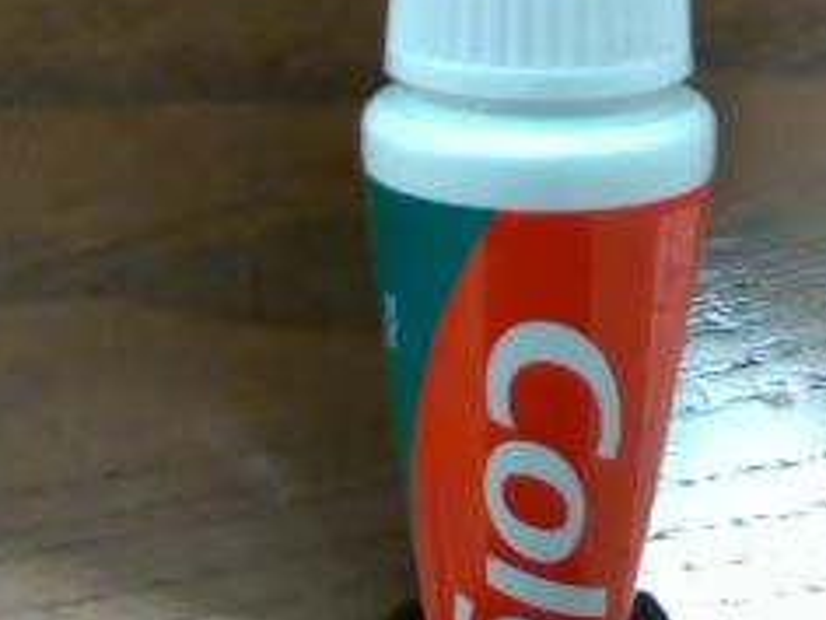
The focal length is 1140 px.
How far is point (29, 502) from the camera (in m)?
0.092
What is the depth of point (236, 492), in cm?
9.3
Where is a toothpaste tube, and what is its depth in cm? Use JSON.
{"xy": [540, 127], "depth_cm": 6.1}
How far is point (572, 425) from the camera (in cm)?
6.4
